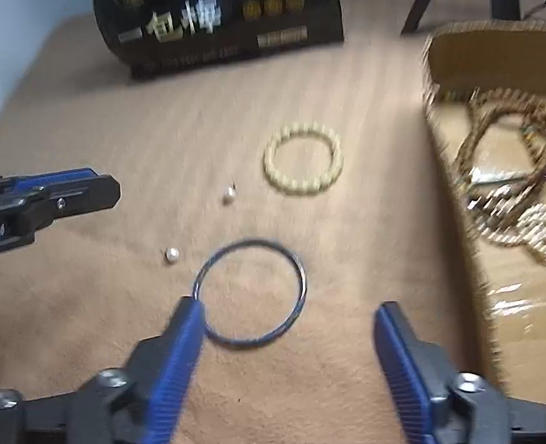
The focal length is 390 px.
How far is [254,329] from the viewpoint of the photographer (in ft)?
0.712

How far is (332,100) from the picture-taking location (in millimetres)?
295

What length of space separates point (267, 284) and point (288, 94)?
0.167m

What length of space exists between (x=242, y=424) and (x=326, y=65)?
290 millimetres

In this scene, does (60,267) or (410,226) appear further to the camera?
(60,267)

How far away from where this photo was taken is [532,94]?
0.785 feet

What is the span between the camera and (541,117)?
0.707ft

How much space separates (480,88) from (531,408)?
0.817 ft

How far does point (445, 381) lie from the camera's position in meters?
0.075

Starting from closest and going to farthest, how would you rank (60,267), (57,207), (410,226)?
(57,207) < (410,226) < (60,267)

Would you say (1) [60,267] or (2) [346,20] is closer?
(1) [60,267]

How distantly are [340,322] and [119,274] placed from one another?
16.1cm

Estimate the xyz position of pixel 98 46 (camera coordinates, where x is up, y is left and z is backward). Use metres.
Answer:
(0.250, 0.255, -0.474)

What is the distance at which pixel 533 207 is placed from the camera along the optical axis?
19.6cm

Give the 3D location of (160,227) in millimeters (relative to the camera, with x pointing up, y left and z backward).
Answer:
(-4, 83, -275)

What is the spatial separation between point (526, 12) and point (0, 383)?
24.32 inches

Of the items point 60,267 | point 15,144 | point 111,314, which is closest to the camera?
point 111,314

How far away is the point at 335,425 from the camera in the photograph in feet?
0.582

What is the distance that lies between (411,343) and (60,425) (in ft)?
0.280

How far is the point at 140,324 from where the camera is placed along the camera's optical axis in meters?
0.238

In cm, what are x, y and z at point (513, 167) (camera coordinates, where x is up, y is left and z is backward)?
(3.4, -15.6, -21.3)

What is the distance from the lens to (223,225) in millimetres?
260

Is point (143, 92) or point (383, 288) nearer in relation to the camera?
point (383, 288)
